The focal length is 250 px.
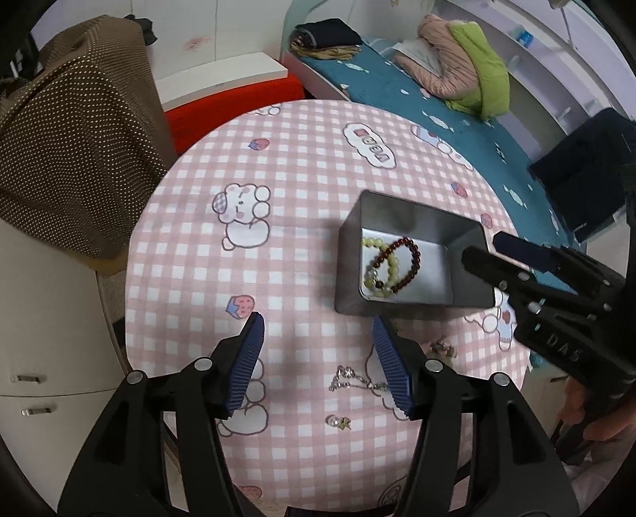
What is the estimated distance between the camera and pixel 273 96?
0.940 meters

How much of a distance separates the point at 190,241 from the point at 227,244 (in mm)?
39

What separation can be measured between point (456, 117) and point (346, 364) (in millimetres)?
1321

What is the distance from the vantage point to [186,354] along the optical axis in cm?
18.1

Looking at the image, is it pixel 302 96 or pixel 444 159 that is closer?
pixel 444 159

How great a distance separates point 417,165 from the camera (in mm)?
324

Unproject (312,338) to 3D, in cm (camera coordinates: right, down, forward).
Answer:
(-0.6, 7.4, 21.0)

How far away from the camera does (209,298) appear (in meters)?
0.205

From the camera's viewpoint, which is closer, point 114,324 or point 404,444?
point 404,444

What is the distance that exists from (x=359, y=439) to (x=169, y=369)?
0.186 m

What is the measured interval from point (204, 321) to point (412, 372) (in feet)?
0.604

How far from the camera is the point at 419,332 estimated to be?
230 millimetres

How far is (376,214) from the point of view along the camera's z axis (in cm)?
22.9

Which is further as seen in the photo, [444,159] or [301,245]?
[444,159]

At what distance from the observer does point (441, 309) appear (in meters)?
0.184

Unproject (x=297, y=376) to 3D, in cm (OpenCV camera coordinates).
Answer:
(-1.9, 10.5, 19.5)

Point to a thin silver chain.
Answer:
(352, 380)

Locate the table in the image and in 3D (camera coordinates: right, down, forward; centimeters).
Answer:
(318, 159), at (0.0, -12.0, 28.8)

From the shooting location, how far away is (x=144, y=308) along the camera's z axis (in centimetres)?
18.6
